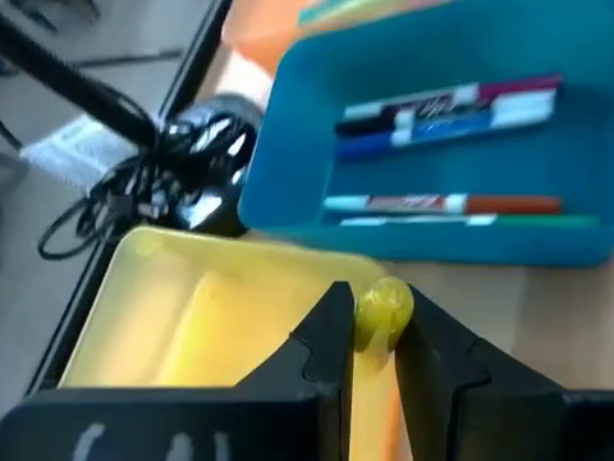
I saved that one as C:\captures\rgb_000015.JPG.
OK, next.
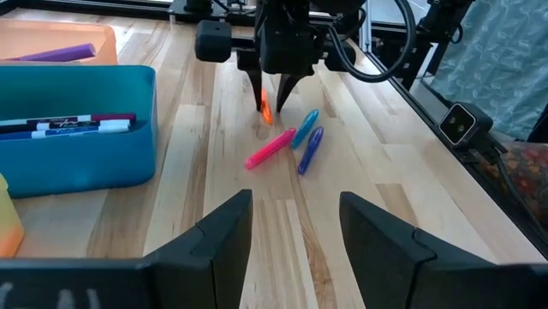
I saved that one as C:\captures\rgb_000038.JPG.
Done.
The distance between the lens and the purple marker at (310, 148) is 33.0 cm.
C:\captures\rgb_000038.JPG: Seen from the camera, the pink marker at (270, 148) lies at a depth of 32.1 cm.
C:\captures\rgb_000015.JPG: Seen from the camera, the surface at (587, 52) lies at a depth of 20.2 cm.
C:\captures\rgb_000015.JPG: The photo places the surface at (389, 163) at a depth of 26.6 cm.
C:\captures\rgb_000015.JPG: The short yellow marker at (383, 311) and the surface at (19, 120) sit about 348.9 cm from each other.
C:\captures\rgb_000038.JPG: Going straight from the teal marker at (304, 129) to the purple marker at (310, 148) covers 3.8 cm.
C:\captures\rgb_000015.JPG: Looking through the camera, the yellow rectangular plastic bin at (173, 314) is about 30.8 cm away.
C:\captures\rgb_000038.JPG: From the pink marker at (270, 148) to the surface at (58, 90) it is 24.0 cm.
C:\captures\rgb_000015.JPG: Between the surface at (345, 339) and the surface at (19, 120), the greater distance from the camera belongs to the surface at (19, 120).
